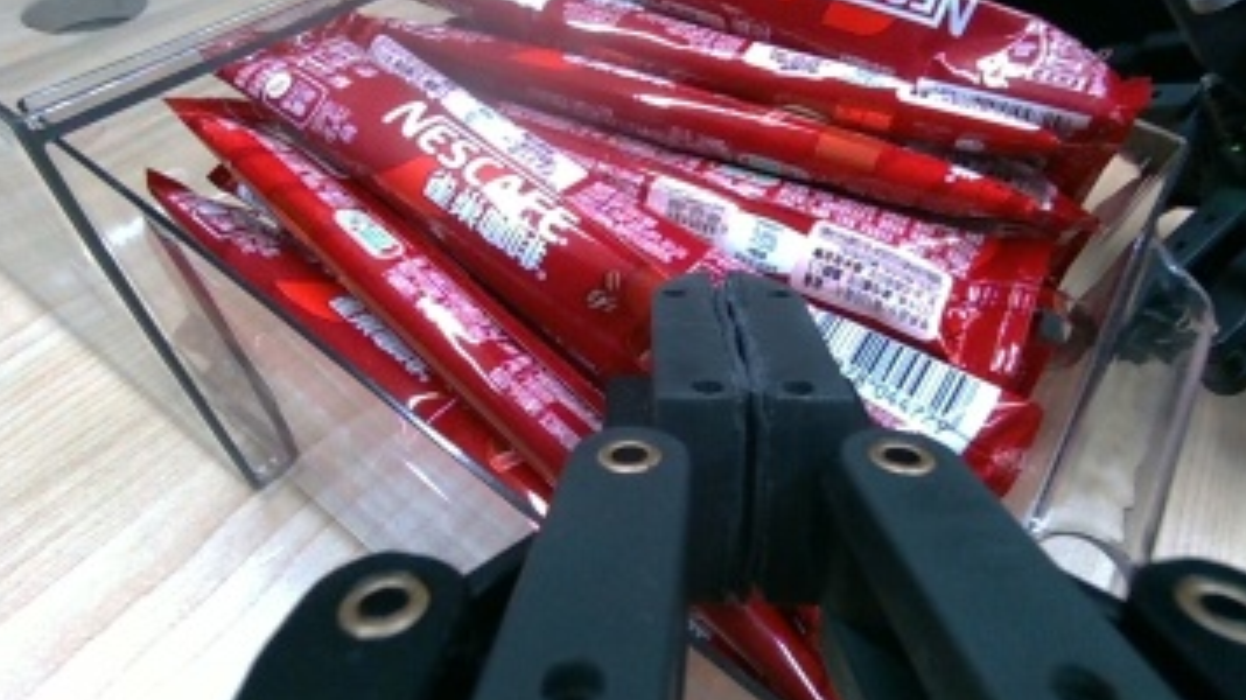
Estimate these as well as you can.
1. What would the red Nescafe stick sachet seen at column 687, row 117 measure tip to tip? Tell me briefly.
Around 13.5 cm long.
2. Work out whether the red Nescafe stick sachet seen at column 687, row 117 or the box is the more distant one. Answer in a sentence.
The more distant is the box.
3. The red Nescafe stick sachet seen at column 687, row 117 less wide than 3 cm?
Yep.
4. Distance from the box seen at column 75, row 22 to the red Nescafe stick sachet seen at column 687, row 117? Tell me briefly.
Roughly 26.7 cm.
